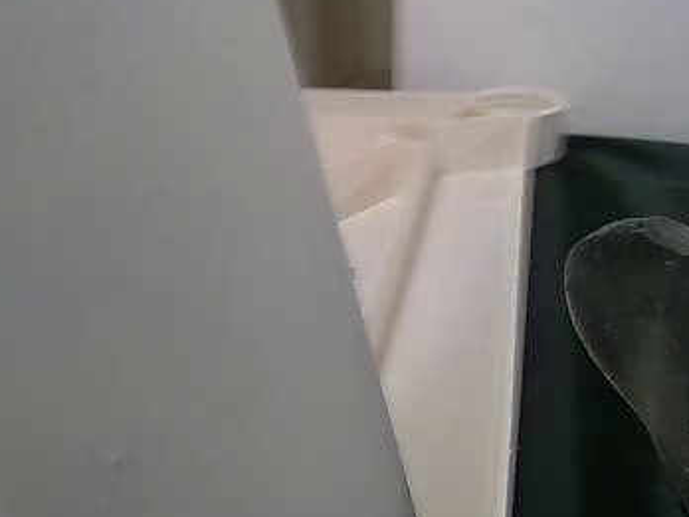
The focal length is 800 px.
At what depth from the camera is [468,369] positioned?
0.330 meters

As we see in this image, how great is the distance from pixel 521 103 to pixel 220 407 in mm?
452

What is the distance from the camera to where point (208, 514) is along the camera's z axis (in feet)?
0.201

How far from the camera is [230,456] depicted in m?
0.061

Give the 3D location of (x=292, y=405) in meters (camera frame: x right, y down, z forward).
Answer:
(-0.004, 0.012, 0.064)

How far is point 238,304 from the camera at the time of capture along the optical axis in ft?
0.197

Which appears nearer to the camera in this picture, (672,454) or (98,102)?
(98,102)

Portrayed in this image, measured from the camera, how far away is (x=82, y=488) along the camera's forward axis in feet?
0.193

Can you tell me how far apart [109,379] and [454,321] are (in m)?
0.312

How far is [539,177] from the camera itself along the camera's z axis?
18.94 inches

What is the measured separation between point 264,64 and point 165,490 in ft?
0.112

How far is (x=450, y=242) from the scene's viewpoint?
1.410 feet

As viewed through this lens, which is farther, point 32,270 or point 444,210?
point 444,210

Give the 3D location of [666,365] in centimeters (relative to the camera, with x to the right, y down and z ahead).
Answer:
(3.1, 1.0, 8.0)

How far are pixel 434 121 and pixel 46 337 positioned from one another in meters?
0.462

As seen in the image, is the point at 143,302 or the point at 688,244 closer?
the point at 143,302

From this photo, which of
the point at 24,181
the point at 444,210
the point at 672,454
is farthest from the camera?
the point at 444,210

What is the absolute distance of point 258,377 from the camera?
0.202ft

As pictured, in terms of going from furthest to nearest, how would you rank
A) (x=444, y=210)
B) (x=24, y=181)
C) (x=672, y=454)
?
(x=444, y=210), (x=672, y=454), (x=24, y=181)

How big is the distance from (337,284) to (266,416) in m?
0.014

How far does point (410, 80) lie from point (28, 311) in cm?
46.9

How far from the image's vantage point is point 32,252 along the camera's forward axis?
57 millimetres

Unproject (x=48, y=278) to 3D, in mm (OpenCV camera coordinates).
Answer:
(-21, 1, 56)
